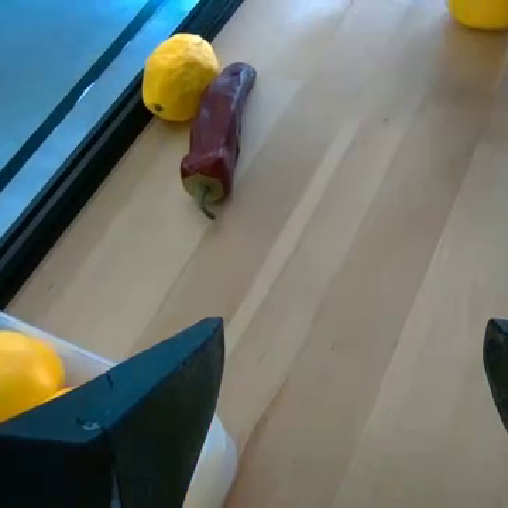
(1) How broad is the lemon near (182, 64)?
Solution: about 44 mm
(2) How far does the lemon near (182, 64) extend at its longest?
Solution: about 63 mm
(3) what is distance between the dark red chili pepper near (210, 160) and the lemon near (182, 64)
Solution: about 86 mm
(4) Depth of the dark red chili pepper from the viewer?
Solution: about 287 mm
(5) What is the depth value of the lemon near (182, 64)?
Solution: about 319 mm
